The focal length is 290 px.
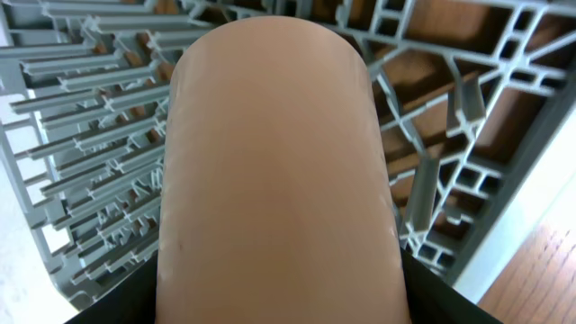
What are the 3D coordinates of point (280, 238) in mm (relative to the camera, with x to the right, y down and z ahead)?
(-1, 17, 62)

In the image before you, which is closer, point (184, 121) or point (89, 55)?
point (184, 121)

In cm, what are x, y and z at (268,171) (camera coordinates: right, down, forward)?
(-0.4, 0.2, 6.7)

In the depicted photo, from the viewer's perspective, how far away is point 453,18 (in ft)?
0.532

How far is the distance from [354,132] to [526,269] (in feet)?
0.693

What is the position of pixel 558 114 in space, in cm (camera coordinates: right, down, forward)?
(13.3, -2.2, 14.1)

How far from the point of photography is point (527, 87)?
147mm

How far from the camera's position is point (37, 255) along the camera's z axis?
55.4 centimetres

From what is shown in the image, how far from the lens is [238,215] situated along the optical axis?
0.064m

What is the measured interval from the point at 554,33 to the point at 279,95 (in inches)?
6.06

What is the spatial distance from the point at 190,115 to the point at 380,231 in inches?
2.27

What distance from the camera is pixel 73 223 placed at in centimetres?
42.5

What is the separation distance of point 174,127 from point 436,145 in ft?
0.564

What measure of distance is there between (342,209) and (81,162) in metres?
0.344

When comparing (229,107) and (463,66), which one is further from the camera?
(463,66)

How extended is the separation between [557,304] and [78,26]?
47.8cm

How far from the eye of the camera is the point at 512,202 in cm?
16.2

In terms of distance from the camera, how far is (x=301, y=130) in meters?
0.071

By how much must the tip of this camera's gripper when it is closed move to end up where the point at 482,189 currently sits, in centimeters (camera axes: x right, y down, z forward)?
(12.2, -1.7, 8.5)

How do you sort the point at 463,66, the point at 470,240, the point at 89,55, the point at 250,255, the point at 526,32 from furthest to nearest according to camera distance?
the point at 89,55 → the point at 470,240 → the point at 463,66 → the point at 526,32 → the point at 250,255

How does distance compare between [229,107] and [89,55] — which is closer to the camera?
[229,107]

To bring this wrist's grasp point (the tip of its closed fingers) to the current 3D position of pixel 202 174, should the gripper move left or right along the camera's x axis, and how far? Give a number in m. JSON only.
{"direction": "left", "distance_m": 0.020}

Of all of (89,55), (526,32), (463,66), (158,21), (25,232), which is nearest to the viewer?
(526,32)

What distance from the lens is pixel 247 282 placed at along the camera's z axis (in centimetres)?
6.0

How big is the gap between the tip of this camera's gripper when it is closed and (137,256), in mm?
245

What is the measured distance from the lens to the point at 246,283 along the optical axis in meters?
0.060

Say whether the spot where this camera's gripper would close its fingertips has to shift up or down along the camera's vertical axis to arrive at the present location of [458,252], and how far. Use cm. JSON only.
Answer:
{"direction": "down", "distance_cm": 2.9}
